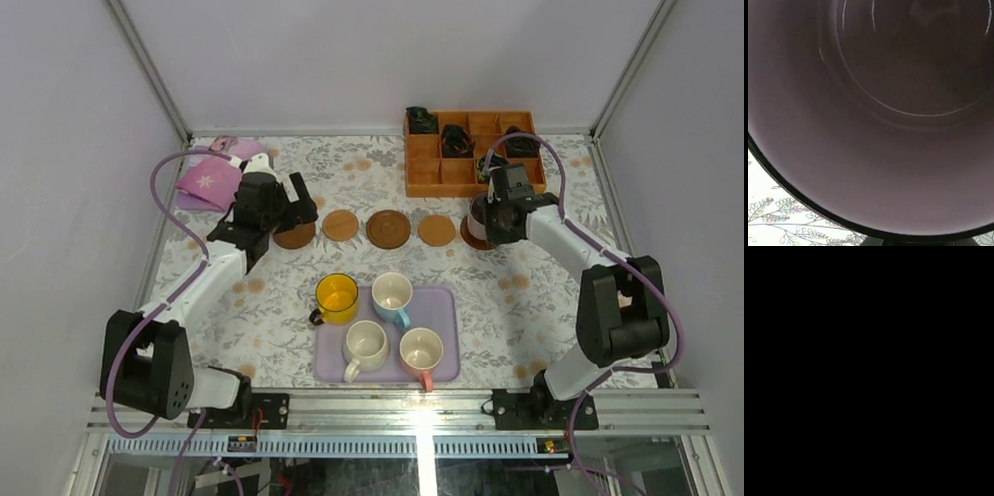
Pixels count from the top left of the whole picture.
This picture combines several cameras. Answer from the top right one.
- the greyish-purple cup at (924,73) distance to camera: 17 centimetres
